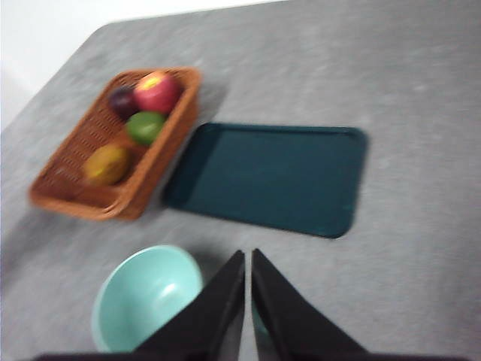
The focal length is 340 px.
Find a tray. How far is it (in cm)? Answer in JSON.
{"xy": [61, 189], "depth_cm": 53.8}
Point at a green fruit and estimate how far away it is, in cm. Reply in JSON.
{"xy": [144, 125], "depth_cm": 51.2}
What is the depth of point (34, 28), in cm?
89.9
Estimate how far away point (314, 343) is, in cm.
6.8
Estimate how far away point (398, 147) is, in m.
0.420
